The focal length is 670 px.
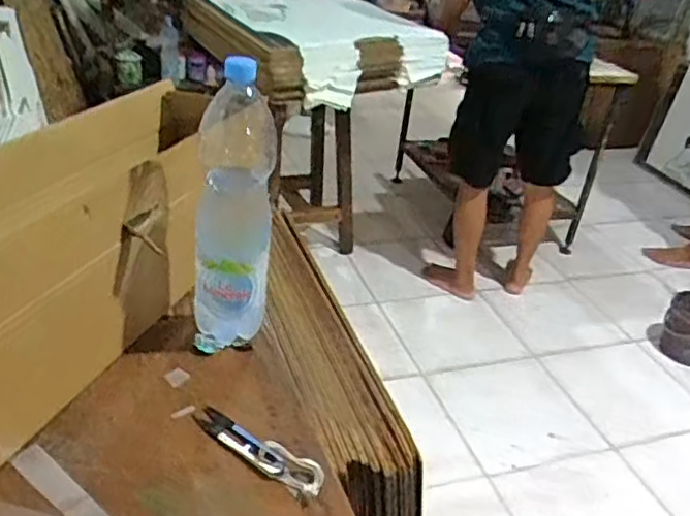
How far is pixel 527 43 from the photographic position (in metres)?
2.057

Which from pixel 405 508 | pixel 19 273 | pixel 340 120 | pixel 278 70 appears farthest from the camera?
pixel 340 120

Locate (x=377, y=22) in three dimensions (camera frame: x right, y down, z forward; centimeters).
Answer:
(10.9, -79.3, 224.2)

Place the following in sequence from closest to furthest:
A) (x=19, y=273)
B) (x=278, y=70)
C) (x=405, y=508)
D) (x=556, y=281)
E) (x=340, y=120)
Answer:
(x=19, y=273), (x=405, y=508), (x=278, y=70), (x=340, y=120), (x=556, y=281)

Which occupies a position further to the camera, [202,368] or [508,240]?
[508,240]

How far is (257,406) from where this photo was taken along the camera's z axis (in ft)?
2.436

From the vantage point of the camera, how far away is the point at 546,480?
175.1 cm

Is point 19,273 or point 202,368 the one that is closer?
point 19,273

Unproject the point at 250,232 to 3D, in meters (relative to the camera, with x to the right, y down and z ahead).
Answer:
(-0.110, -0.029, 0.773)

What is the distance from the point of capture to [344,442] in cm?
72.3

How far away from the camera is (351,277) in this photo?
2.560 metres

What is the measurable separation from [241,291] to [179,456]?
0.208m

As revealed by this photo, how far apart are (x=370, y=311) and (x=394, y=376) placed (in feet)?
1.070

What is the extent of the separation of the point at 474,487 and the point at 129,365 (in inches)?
48.36

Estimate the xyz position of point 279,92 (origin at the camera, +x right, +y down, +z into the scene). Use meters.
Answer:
(-0.194, -0.490, 1.972)

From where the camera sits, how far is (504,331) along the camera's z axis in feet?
7.564

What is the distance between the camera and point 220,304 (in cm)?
80.4

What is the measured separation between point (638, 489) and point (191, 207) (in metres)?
1.526

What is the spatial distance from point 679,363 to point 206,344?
1898 millimetres

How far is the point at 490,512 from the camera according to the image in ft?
5.449

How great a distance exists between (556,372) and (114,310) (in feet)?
5.751

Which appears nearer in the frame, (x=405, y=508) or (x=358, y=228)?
(x=405, y=508)

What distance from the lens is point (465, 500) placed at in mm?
1698
